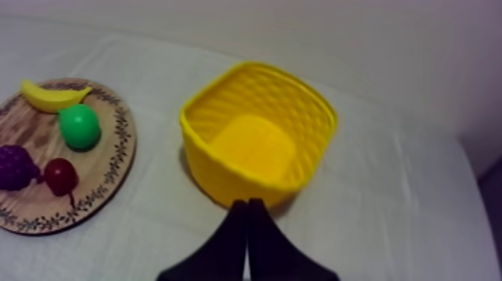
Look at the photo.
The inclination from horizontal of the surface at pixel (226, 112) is 71 deg.
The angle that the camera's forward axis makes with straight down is 42 deg.
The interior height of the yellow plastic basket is 104 mm.
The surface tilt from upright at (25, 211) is 81 deg.
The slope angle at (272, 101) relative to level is 84 deg.
